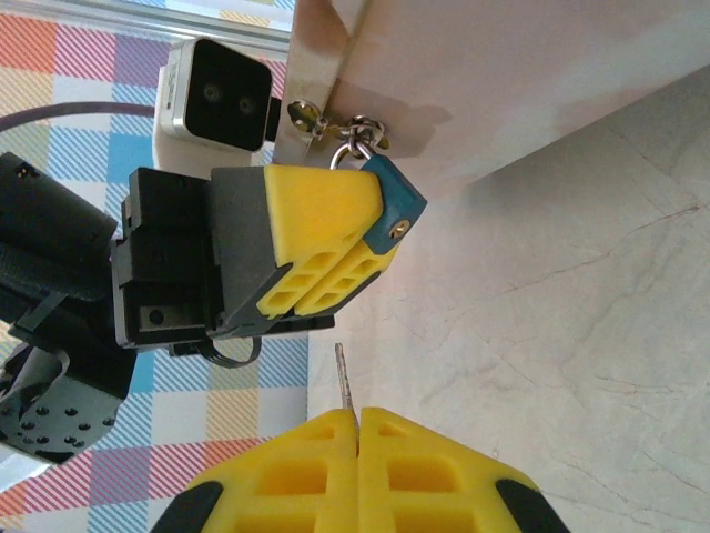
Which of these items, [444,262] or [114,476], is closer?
[444,262]

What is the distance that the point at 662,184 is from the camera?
6.13 inches

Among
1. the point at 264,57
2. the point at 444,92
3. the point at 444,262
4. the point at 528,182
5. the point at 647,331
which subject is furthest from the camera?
the point at 264,57

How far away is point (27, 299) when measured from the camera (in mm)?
217

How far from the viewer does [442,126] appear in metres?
0.14

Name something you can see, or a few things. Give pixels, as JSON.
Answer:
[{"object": "thin silvery key", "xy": [344, 378]}]

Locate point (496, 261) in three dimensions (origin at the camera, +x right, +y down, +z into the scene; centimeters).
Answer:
(8.3, -0.4, 24.8)

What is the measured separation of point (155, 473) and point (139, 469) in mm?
27

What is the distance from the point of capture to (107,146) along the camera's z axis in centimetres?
73.1

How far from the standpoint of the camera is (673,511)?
148 millimetres

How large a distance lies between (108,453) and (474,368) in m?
0.68

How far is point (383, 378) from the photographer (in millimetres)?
407

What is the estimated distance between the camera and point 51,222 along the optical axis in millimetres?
204

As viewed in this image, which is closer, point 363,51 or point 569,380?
point 363,51

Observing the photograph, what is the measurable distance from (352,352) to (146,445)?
0.45 m

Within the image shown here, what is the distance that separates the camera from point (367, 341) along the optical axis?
0.45 metres

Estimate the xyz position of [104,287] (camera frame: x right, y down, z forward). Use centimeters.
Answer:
(-12.7, 1.0, 22.4)

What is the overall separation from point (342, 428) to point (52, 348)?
0.702 ft
